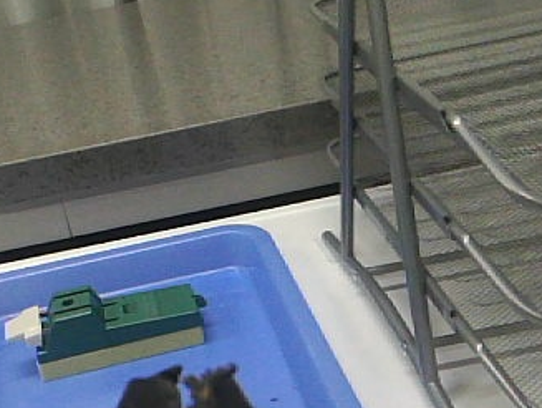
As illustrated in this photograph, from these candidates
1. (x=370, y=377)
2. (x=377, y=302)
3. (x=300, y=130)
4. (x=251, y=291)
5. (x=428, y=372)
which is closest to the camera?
(x=428, y=372)

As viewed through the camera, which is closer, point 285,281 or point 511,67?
point 511,67

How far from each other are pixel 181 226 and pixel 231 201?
52 millimetres

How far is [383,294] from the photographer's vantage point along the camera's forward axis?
0.567 m

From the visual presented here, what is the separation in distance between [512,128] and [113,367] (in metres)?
0.300

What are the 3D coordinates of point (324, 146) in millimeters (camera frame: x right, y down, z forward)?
(47, -51, 747)

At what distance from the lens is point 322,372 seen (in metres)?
0.485

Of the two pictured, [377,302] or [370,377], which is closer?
[370,377]

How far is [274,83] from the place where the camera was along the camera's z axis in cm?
78.1

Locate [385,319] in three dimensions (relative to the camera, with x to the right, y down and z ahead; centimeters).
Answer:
(8.0, 8.1, 58.0)

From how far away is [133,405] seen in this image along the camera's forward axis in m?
0.105

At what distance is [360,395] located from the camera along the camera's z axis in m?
0.511

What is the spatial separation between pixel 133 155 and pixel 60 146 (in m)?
0.065

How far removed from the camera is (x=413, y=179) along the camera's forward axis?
46.6 cm

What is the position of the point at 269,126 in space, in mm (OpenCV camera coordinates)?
(-2, -68, 723)

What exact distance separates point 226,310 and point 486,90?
238 mm

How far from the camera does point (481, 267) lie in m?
0.396

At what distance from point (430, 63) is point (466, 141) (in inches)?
7.96

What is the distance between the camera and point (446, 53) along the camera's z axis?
1.922ft

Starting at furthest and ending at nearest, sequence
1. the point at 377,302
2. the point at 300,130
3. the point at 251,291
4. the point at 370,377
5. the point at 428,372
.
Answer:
1. the point at 300,130
2. the point at 251,291
3. the point at 377,302
4. the point at 370,377
5. the point at 428,372

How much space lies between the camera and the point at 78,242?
2.431 ft

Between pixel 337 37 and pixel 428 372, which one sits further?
pixel 337 37

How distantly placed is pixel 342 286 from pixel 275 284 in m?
0.065
